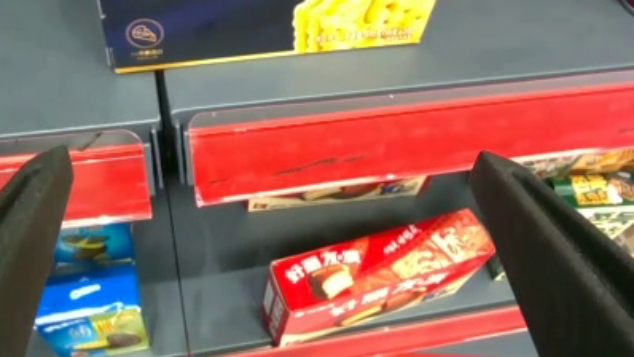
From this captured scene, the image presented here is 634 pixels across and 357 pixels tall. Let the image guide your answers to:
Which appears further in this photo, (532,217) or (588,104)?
(588,104)

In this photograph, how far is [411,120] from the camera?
0.25 metres

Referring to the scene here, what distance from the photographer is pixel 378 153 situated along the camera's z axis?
0.835 ft

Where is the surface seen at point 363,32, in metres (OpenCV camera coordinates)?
(0.021, -0.069, 0.252)

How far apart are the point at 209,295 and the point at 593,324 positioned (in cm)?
52.9

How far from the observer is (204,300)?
573 millimetres

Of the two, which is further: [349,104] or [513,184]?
[349,104]

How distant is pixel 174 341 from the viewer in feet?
1.78

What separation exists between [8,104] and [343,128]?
0.493ft

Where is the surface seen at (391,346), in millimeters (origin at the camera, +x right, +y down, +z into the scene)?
(82, 194, 612)

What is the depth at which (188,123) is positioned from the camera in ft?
0.73

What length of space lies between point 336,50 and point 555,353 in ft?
0.61

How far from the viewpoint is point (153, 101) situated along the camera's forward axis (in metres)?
0.22

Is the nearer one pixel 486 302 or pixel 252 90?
pixel 252 90

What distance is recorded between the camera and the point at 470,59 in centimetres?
27.0

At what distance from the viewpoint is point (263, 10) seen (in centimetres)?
22.4

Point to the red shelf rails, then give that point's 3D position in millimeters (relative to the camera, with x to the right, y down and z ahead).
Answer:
(450,126), at (62, -25, 260)

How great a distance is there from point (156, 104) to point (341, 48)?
9.4cm
